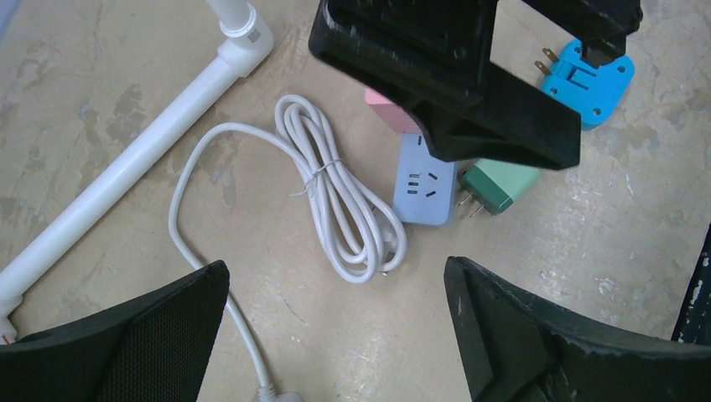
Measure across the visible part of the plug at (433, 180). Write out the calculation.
Real span ≈ 4.4 cm
Edge pixels: (397, 176), (454, 183)
Span in pixels = √((454 - 397)² + (183 - 176)²) = 57 px
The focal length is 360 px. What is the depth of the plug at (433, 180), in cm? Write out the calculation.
Depth = focal length × real span / span in pixels = 360 × 4.4 / 57 = 27.8 cm
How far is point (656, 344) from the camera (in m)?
0.06
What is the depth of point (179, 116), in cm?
32.4
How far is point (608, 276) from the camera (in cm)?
27.6
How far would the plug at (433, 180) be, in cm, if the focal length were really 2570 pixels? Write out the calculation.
Depth = focal length × real span / span in pixels = 2570 × 4.4 / 57 = 198.4 cm
